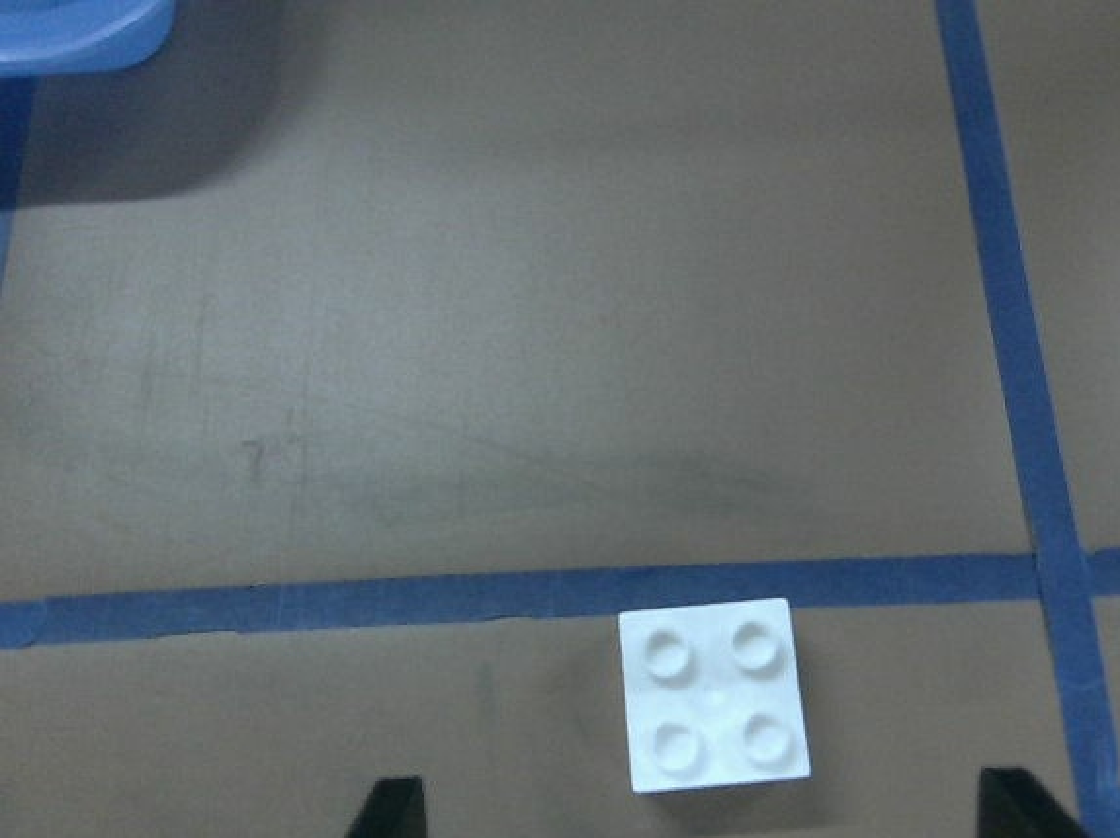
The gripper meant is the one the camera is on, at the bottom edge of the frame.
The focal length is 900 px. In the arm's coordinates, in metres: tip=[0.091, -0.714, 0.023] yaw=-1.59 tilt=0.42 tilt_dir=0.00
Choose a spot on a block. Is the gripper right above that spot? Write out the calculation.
Block: pixel (714, 692)
Spot straight below the gripper: (693, 799)
Offset right in the image: about 0.004 m
Offset up in the image: about 0.019 m
Image right, in the arm's axes = (cos(yaw), sin(yaw)) = (cos(-1.59), sin(-1.59)) = (-0.019, -1.000)
Image up, in the arm's axes = (-sin(yaw), cos(yaw)) = (1.000, -0.019)
Move = offset right * image right + offset up * image up = 0.004 * (-0.019, -1.000) + 0.019 * (1.000, -0.019) = (0.019, -0.004) m
Goal = tip + move = (0.091, -0.714) + (0.019, -0.004) = (0.110, -0.718) m
Length of the move = sqrt(0.019^2 + (-0.004)^2) = 0.019 m
Lined up (within 0.02 m)? 0.019 < 0.02, so yes
